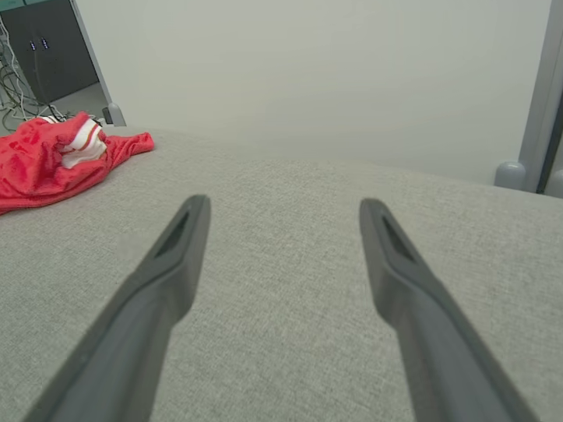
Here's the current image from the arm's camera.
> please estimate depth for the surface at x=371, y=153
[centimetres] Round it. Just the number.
66
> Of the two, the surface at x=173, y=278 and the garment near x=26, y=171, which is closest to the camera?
surface at x=173, y=278
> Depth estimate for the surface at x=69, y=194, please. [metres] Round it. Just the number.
0.37
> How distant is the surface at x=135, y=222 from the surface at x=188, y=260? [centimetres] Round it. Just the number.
26
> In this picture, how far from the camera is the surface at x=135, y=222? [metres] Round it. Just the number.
0.32
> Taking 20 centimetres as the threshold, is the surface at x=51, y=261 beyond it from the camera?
Yes
